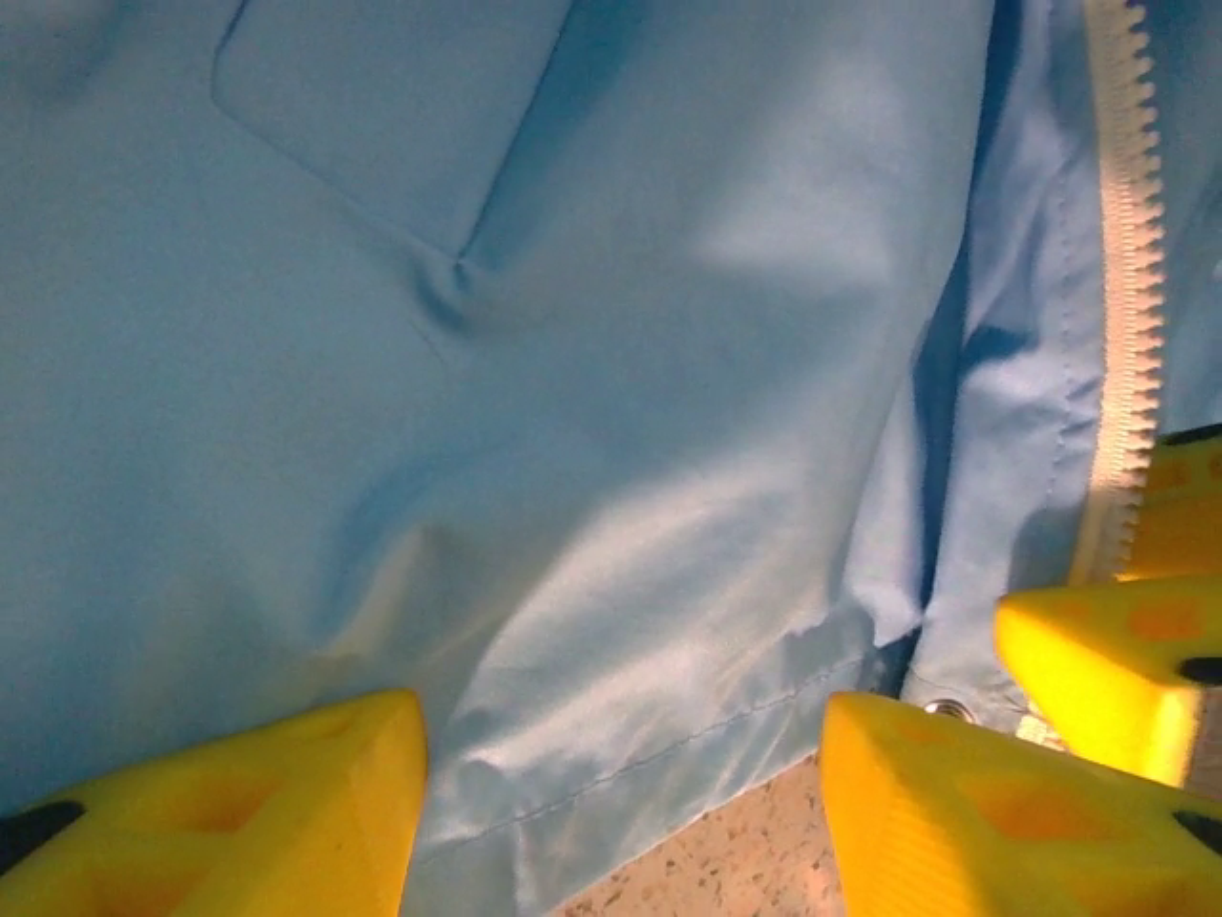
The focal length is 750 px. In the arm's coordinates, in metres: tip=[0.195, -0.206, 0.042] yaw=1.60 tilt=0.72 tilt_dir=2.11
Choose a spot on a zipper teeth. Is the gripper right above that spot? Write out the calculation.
Zipper teeth: at (1131, 186)
Spot straight below the gripper: (564, 692)
Offset right in the image ≈ 0.084 m
Offset up in the image ≈ 0.073 m
Image right, in the arm's axes = (cos(yaw), sin(yaw)) = (cos(1.60), sin(1.60)) = (-0.029, 1.000)
Image up, in the arm's axes = (-sin(yaw), cos(yaw)) = (-1.000, -0.029)
Move = offset right · image right + offset up · image up = 0.084 · (-0.029, 1.000) + 0.073 · (-1.000, -0.029) = (-0.075, 0.082) m
Goal = tip + move = (0.195, -0.206) + (-0.075, 0.082) = (0.120, -0.124) m
Length of the move = √((-0.075)² + 0.082²) = 0.111 m
Lined up (within 0.02 m)? 0.111 ≥ 0.02, so no
